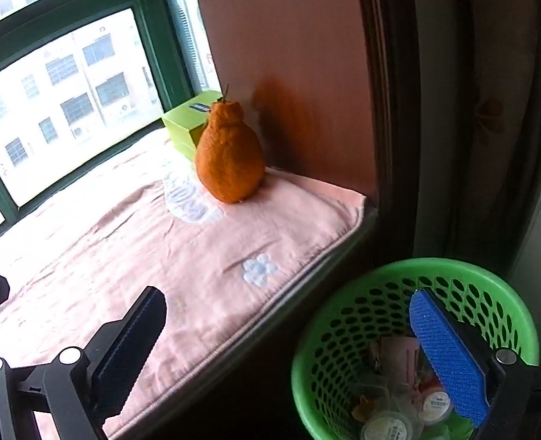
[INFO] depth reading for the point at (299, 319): 351 millimetres
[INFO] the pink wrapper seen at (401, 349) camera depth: 399 millimetres
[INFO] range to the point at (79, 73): 692 millimetres
